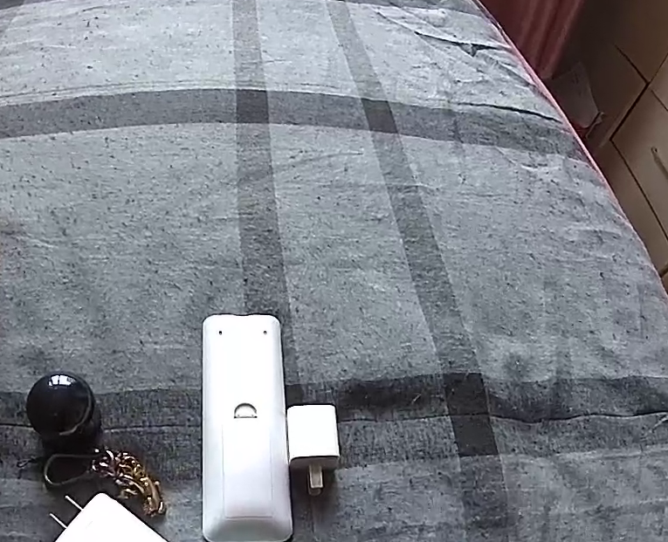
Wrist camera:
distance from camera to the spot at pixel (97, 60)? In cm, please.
49.4
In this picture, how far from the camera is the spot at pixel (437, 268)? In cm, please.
39.0
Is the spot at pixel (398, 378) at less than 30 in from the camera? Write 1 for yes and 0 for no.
1
